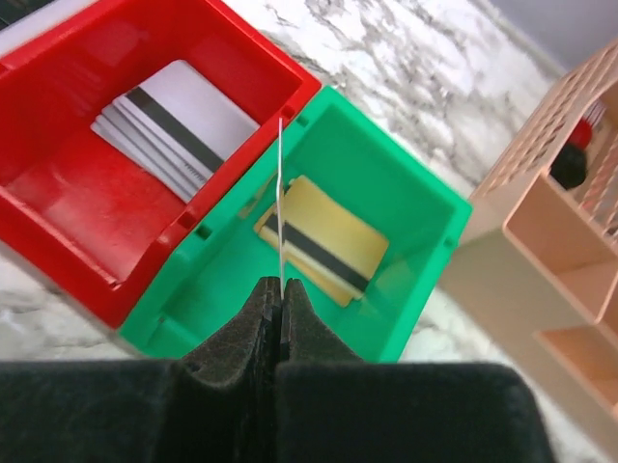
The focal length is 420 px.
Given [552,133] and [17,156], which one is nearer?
[17,156]

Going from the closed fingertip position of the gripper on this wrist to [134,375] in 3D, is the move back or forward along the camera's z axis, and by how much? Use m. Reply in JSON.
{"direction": "back", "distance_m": 0.116}

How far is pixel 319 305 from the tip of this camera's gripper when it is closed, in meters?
0.146

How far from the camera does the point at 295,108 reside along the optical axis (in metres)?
0.243

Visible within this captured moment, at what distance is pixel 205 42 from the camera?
271 mm

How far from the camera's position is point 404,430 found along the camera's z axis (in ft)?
0.099

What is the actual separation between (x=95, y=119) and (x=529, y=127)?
379 millimetres

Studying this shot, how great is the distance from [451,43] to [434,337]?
305 mm

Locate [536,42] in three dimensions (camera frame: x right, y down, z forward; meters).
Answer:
(0.265, -0.220, 0.492)

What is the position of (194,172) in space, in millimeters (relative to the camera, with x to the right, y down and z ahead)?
(-75, -39, 273)

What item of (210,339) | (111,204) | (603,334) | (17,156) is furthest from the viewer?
(603,334)

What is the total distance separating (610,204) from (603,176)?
0.050 m

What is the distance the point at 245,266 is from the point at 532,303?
0.191 m

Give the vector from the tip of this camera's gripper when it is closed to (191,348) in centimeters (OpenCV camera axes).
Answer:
(-5.1, 4.1, 6.4)

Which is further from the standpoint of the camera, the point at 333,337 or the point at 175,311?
the point at 175,311

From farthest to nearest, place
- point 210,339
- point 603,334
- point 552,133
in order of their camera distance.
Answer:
point 552,133, point 603,334, point 210,339

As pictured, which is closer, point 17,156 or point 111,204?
point 17,156

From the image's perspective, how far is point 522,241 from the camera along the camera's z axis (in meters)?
0.318

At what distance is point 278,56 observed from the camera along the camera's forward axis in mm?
253

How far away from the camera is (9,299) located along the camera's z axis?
22.8 centimetres

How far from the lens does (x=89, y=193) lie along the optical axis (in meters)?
0.259

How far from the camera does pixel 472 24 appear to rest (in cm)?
46.2

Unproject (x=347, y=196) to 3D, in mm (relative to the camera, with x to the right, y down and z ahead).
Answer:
(27, -25, 304)

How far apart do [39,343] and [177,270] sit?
103mm

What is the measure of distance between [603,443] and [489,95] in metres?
0.323

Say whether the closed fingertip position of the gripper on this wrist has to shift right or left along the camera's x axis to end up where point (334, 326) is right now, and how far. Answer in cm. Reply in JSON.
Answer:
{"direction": "right", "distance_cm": 2.6}

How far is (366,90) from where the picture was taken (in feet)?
1.227
